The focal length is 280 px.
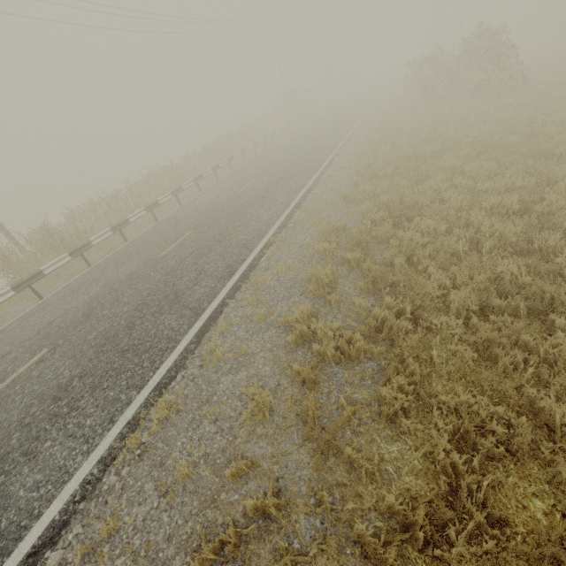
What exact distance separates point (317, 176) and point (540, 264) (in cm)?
983

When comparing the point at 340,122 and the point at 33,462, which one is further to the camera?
the point at 340,122

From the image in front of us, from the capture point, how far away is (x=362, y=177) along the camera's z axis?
1143 cm

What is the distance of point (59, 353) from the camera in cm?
634

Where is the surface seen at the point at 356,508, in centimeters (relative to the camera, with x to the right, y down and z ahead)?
(78, 238, 297)

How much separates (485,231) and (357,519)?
5.52 meters

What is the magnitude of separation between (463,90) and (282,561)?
928 inches

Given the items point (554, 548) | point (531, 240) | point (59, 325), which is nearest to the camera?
point (554, 548)

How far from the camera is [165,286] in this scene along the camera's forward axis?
768 cm

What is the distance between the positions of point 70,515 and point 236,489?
221 centimetres

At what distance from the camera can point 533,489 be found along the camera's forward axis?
279cm

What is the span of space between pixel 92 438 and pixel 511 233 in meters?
8.03

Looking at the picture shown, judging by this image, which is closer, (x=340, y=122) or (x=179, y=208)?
(x=179, y=208)

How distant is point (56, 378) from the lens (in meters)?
5.65

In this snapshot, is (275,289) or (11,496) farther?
(275,289)

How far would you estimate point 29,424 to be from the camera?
4.84 m

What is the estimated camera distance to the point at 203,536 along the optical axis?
9.64 ft

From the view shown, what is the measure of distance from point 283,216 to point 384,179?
4064 millimetres

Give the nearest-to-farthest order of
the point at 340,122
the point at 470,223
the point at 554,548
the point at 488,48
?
the point at 554,548 < the point at 470,223 < the point at 488,48 < the point at 340,122

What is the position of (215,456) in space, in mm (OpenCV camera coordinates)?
(-901, 2314, 3768)

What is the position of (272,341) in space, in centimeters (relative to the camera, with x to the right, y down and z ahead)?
(-19, 109, 522)

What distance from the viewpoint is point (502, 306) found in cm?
455

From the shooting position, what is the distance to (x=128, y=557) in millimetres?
3115
